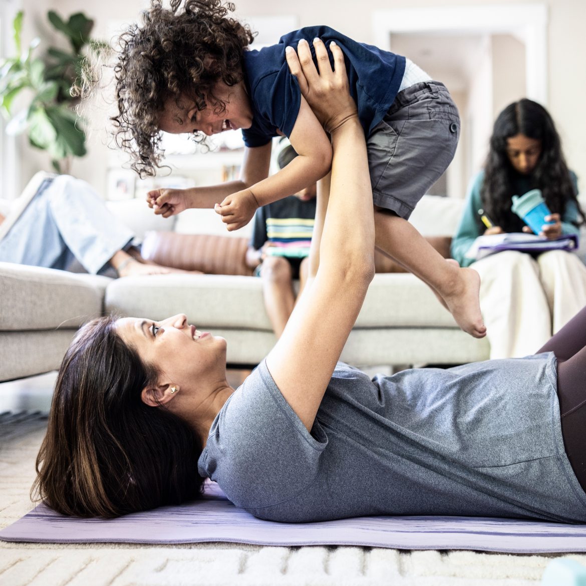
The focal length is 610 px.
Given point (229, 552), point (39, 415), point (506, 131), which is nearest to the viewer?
point (229, 552)

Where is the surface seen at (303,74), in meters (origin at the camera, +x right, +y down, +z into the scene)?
(0.02, -0.40, 1.12)

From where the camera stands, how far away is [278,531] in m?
0.91

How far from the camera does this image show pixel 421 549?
2.77 ft

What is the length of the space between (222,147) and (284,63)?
387cm

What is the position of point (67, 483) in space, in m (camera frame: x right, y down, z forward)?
(-0.37, 0.31, 1.00)

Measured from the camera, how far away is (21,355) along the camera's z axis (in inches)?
67.2

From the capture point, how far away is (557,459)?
89 centimetres

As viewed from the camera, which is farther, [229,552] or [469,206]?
[469,206]

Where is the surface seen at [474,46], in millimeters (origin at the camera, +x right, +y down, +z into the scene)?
(1913, -2601, 6430)

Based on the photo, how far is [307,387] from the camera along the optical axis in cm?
86

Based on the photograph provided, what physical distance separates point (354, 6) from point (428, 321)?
11.2 ft

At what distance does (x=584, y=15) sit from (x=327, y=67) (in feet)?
14.3

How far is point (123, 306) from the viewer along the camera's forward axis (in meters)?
2.25

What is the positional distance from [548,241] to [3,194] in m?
3.79

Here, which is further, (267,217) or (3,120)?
(3,120)

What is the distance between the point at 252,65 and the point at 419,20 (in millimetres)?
4016

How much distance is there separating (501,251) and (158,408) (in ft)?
5.53

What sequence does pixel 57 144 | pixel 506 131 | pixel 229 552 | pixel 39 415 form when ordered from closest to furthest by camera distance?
1. pixel 229 552
2. pixel 39 415
3. pixel 506 131
4. pixel 57 144

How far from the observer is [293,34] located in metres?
1.20

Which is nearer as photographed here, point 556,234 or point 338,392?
point 338,392

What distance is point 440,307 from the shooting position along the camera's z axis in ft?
7.34

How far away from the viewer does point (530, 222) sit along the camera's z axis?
224 cm
